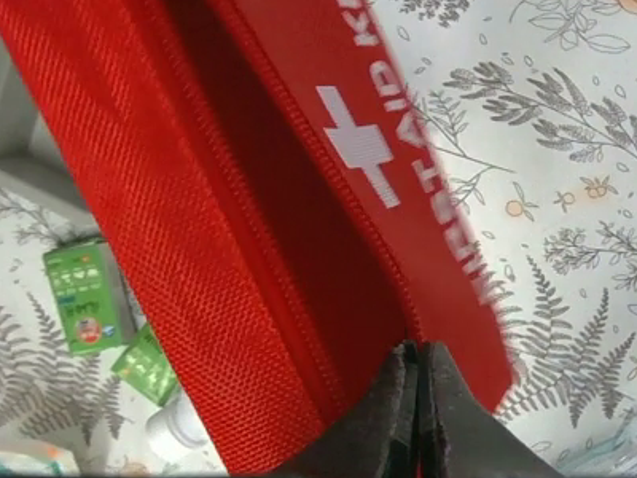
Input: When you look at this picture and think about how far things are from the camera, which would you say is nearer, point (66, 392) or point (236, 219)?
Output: Point (236, 219)
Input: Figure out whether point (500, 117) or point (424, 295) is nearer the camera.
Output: Point (424, 295)
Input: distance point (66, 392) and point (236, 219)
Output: 33.7 cm
